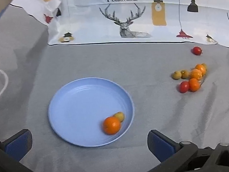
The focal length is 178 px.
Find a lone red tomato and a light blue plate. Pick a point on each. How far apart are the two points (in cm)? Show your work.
Lone red tomato: pixel (197, 50), depth ~ 54.8 cm
Light blue plate: pixel (70, 95), depth ~ 45.3 cm
Offset across the image ~ 46.0 cm
Depth offset = 54.8 - 45.3 = 9.5 cm
Straight-line distance = sqrt(offset across the image**2 + depth offset**2) = sqrt(46.0**2 + 9.5**2) = 47.0 cm
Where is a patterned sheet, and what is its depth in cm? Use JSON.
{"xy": [144, 19], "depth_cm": 69.1}
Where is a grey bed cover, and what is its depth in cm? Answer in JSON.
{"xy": [120, 62], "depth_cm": 55.1}
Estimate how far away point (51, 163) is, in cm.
33.9
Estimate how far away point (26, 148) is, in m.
0.124
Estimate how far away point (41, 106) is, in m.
0.443
